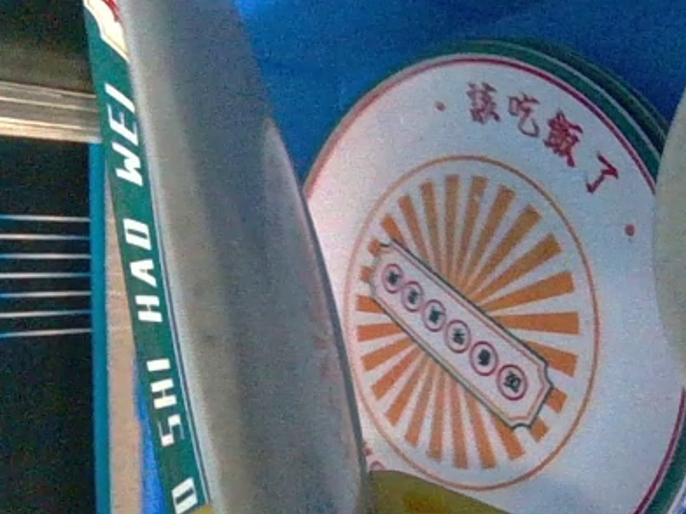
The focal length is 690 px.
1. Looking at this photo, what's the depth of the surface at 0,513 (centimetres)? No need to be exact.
62 cm
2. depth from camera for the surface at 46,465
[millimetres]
649 mm
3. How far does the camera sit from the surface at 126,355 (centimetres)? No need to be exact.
58 cm
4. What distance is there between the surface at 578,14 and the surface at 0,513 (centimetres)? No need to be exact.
64 cm
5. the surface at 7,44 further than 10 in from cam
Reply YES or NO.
YES
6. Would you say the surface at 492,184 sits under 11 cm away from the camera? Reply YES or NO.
NO
